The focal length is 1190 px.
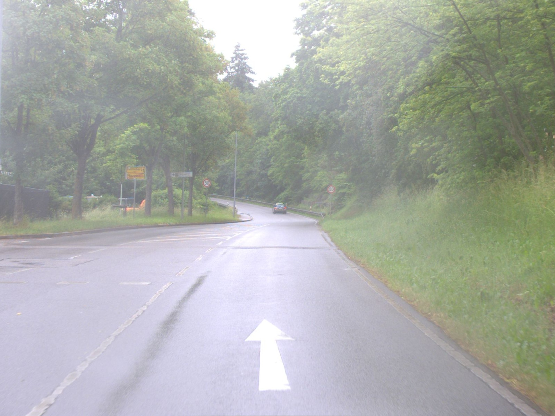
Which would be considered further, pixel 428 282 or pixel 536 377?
pixel 428 282

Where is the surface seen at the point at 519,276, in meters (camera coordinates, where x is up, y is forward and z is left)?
(-1.09, 19.18, -3.90)

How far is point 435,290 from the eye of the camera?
58.0 ft

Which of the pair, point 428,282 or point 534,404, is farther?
point 428,282

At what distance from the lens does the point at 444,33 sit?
2817cm

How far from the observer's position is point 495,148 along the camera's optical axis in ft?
117

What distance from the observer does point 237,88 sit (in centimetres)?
7411

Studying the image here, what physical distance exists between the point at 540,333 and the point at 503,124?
23457mm

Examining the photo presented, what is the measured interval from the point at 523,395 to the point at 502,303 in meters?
6.86

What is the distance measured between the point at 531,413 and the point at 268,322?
564 cm

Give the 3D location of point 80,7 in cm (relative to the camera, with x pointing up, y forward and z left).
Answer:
(692, 4126, 685)

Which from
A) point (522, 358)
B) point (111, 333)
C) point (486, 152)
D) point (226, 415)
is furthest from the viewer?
point (486, 152)

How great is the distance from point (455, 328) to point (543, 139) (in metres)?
22.8

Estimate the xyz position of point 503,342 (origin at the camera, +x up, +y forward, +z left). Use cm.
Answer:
(-129, 1145, -217)

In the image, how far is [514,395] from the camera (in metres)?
8.86

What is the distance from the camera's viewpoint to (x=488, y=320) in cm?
1341

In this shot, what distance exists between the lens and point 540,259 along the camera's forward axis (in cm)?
2059

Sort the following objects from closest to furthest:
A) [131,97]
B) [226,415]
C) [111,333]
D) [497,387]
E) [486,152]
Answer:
[226,415] → [497,387] → [111,333] → [486,152] → [131,97]

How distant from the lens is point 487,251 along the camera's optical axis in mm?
24317

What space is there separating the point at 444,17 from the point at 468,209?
796 cm

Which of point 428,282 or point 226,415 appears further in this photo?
point 428,282

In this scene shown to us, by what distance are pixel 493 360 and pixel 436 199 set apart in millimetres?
34262

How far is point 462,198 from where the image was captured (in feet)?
125
